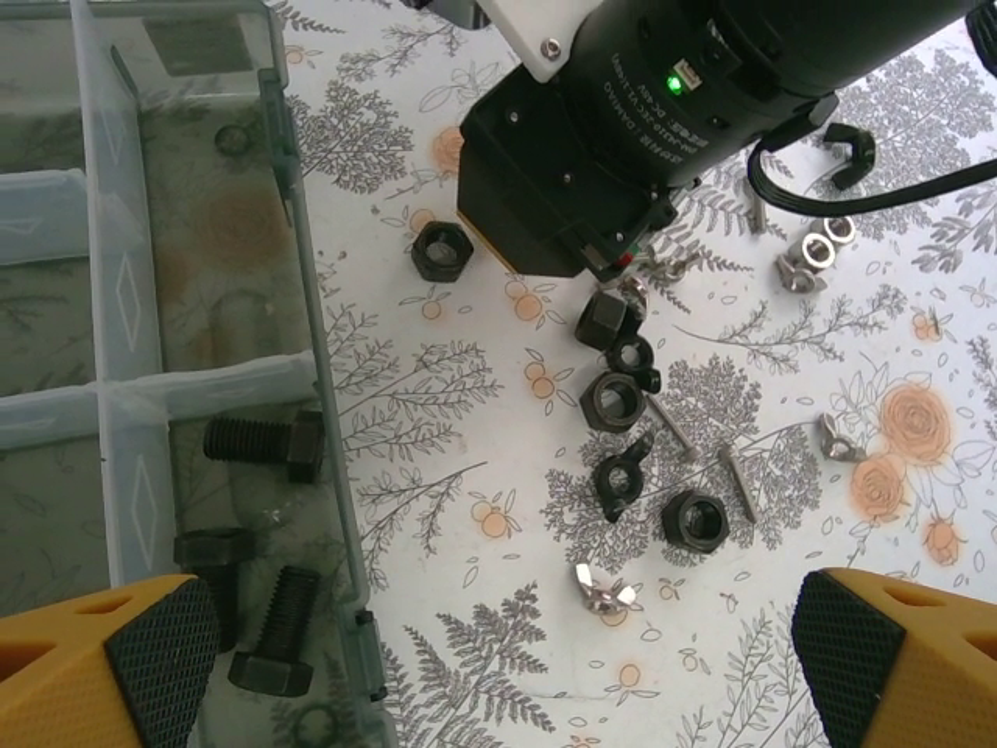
Input: After rotating the image 180 degrees, does the silvery wing nut @ (x=609, y=594) appear to the left of the lone black nut @ (x=440, y=250)?
a) yes
b) no
Output: a
Input: If someone meant to list the silvery wing nut @ (x=609, y=594) and the lone black nut @ (x=440, y=250) from left to right but mistakenly went right to left, which would they name first, the lone black nut @ (x=440, y=250) or the silvery wing nut @ (x=609, y=594)?
a) the silvery wing nut
b) the lone black nut
Output: a
Input: Moving the containers @ (x=117, y=314) away from the photo's centre by pushing: which side is the pusher on, left or right?
a) left
b) right
Output: b
